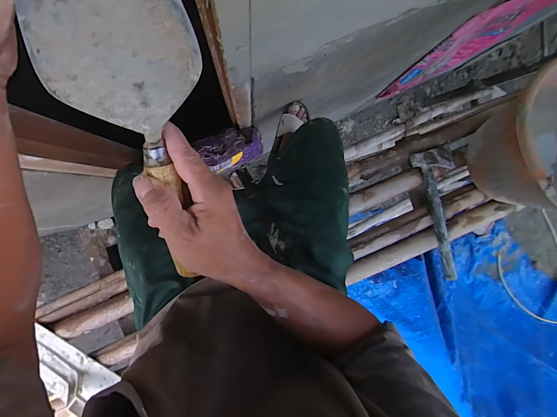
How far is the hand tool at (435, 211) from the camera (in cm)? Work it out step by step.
Edges: (421, 152), (456, 278)
Actual size across the view ≈ 27.8 cm
Size in pixels = √((456 − 421)² + (278 − 152)²) = 131 px
Focal length ≈ 290 px
Distance from the camera = focal length × actual size ÷ size in pixels = 290 × 27.8 ÷ 131 = 61.5 cm
